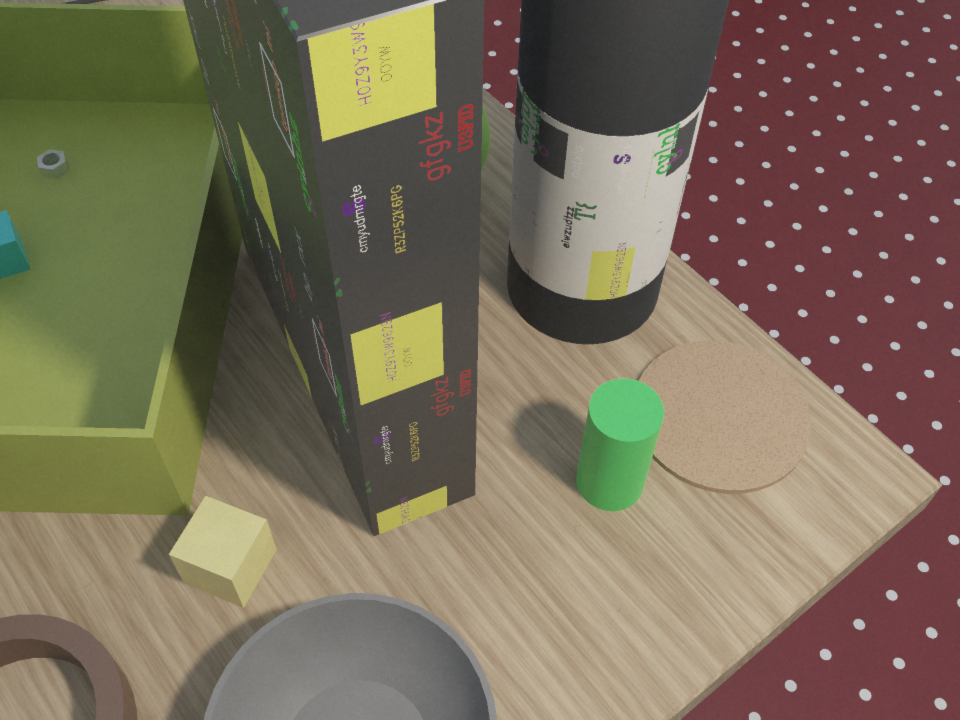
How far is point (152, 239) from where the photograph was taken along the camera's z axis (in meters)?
0.633

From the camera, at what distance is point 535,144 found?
1.634 feet

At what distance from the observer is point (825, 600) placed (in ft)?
3.967

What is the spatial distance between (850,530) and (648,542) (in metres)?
0.101

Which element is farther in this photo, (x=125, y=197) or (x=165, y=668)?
(x=125, y=197)

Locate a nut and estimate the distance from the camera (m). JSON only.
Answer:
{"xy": [52, 159], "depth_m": 0.665}

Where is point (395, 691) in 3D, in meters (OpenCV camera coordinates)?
(-0.038, 0.148, 0.480)

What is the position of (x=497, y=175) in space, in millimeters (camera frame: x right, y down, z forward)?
(11, -115, 671)

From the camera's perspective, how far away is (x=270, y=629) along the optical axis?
0.463 m

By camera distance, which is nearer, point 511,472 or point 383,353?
point 383,353

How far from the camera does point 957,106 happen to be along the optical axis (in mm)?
1684

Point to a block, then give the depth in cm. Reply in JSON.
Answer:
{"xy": [223, 551], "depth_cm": 48.7}

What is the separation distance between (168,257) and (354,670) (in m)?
0.275

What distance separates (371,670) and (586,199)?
23.7cm

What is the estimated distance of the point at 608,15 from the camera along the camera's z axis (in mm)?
420

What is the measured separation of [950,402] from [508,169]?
918mm

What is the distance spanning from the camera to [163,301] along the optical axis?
0.607 metres

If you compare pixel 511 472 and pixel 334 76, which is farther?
pixel 511 472

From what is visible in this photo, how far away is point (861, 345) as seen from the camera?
1.415 meters
